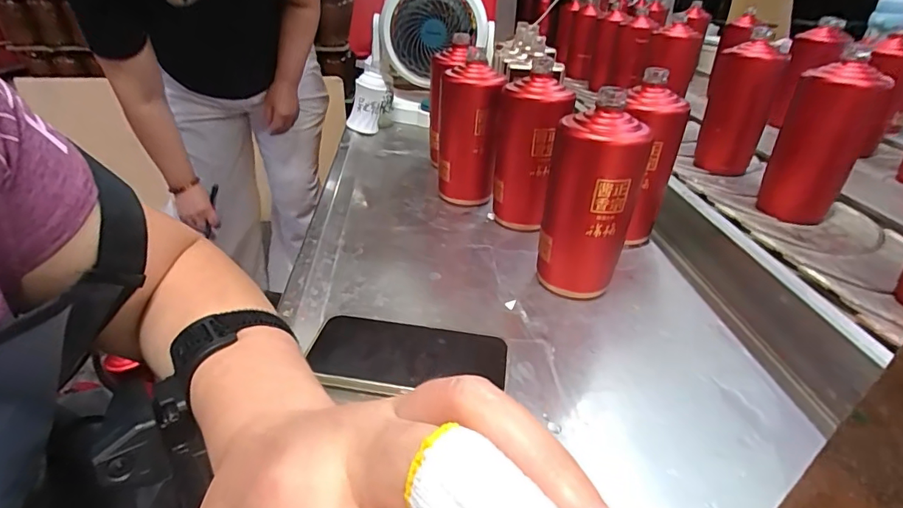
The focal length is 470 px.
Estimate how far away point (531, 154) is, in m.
0.538
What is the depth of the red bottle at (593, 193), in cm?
45.9
